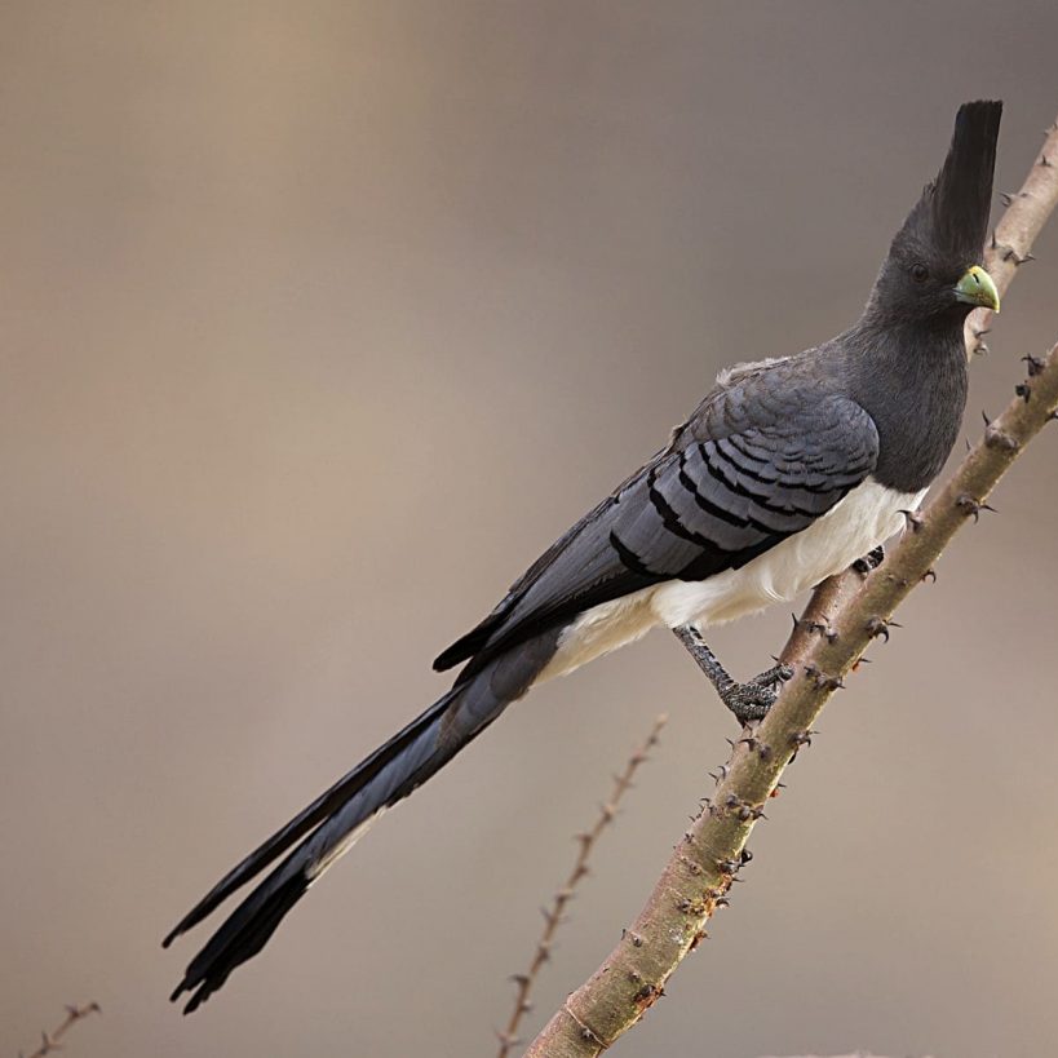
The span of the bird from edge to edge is 101 mm.
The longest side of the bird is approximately 480 mm.
